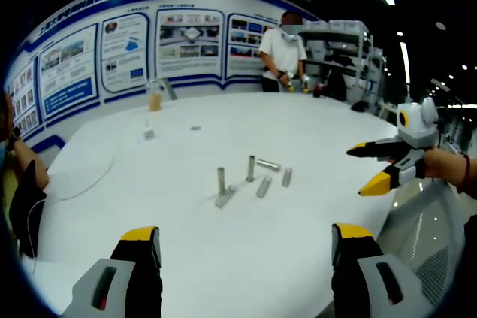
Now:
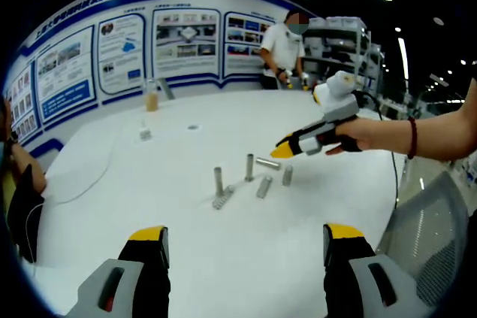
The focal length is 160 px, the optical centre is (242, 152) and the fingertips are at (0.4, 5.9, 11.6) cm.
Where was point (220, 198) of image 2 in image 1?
[222, 197]
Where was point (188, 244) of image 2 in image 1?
[191, 241]
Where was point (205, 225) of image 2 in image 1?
[207, 222]
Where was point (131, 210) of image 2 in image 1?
[134, 208]
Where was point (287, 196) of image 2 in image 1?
[287, 196]
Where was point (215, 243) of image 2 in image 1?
[216, 240]
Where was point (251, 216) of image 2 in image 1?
[251, 215]
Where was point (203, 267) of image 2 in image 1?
[205, 263]
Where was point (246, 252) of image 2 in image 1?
[246, 249]
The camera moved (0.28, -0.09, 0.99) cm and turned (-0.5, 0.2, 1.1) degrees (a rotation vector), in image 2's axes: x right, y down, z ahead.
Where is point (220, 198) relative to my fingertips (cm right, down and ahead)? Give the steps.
Match in image 1: (222, 197)
Lens distortion: small
With the camera's turn undone = (222, 197) rotated by (0.5, -0.2, -1.1) degrees = (222, 196)
Shift in x = 222 − 220 = 2 px, too small to triangulate
Estimated depth ≈ 27.4 cm
Right of the camera ≈ -4.0 cm
Down from the camera ≈ 8.0 cm
From the fingertips = (right, down, depth) − fingertips = (-4.0, 8.0, 27.4) − (0.4, 5.9, 11.6) = (-4.4, 2.1, 15.8) cm
Between the fingers? no
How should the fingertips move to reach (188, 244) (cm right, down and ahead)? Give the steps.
Match in image 1: (191, 241)
Lens distortion: too large to triangulate
Estimated depth ≈ 19.1 cm
Right of the camera ≈ -7.7 cm
Down from the camera ≈ 13.1 cm
From the fingertips = (right, down, depth) − fingertips = (-7.7, 13.1, 19.1) − (0.4, 5.9, 11.6) = (-8.1, 7.2, 7.5) cm
Between the fingers? no
